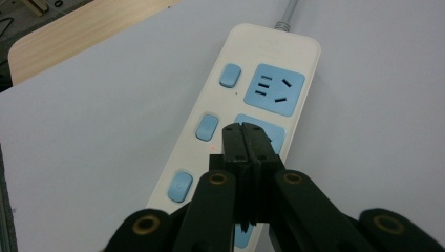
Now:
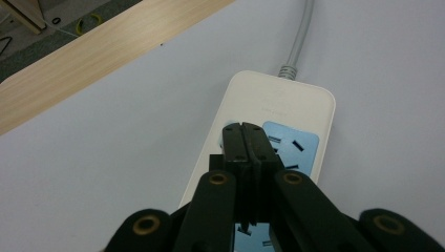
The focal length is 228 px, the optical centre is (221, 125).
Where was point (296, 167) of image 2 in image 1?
[284, 100]
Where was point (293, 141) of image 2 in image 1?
[282, 79]
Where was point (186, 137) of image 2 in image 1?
[189, 84]
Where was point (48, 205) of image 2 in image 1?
[64, 141]
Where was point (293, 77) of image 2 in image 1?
[286, 30]
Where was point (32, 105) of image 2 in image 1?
[45, 61]
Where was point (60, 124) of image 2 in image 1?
[74, 74]
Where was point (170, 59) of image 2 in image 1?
[177, 19]
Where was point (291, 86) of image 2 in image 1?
[284, 36]
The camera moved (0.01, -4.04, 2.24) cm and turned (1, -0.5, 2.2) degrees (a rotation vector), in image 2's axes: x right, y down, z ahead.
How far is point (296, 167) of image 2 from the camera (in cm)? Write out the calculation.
Same point in image 1: (284, 100)
Lens distortion: small
Corrected for the turn = (284, 100) rotated by (-1, 0.5, -2.2) degrees = (285, 102)
Disparity in y = 102 - 167 = -65 px
Pixels from centre = 102 - 125 = -23 px
Depth = (focal length * move down - pixels from centre * move ahead) / disparity = (228 * (-4.04) - (-23) * 2.24) / (-65) = (-921.12 - (-51.52)) / (-65) = -869.6 / (-65) = 13.4 cm
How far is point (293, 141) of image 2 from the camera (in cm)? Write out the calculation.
Same point in image 1: (282, 79)
Lens distortion: small
Corrected for the turn = (282, 79) rotated by (-1, 0.5, -2.2) degrees = (282, 81)
Disparity in y = 81 - 141 = -60 px
Pixels from centre = 81 - 125 = -44 px
Depth = (focal length * move down - pixels from centre * move ahead) / disparity = (228 * (-4.04) - (-44) * 2.24) / (-60) = (-921.12 - (-98.56)) / (-60) = -822.56 / (-60) = 13.7 cm
